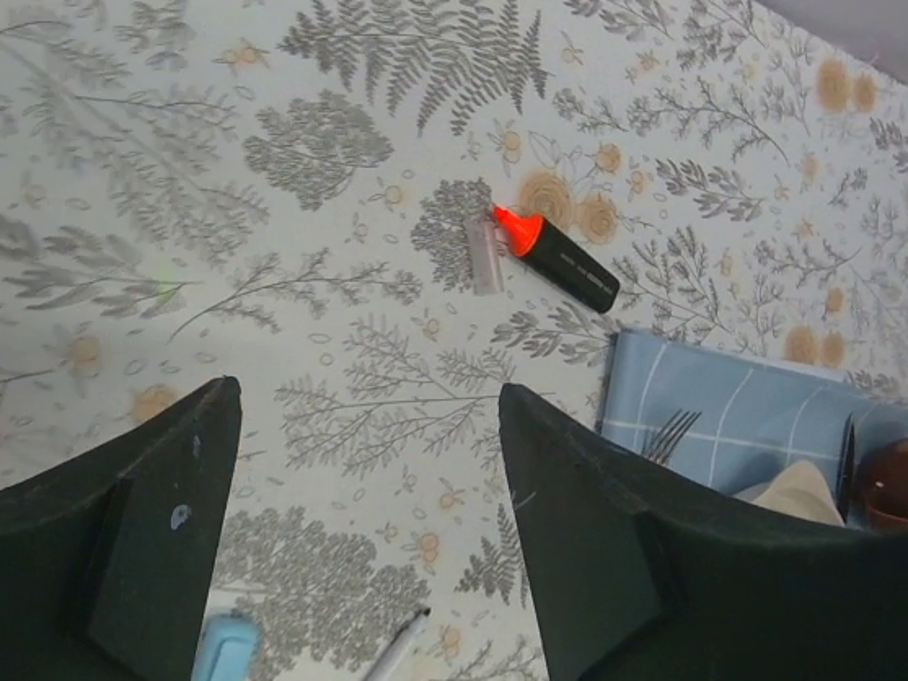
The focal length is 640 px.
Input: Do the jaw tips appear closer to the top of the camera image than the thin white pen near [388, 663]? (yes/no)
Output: Yes
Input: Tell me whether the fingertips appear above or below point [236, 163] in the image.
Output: Below
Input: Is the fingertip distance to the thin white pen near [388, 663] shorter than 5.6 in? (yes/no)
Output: No
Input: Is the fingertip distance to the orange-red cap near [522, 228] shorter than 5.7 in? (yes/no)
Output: No
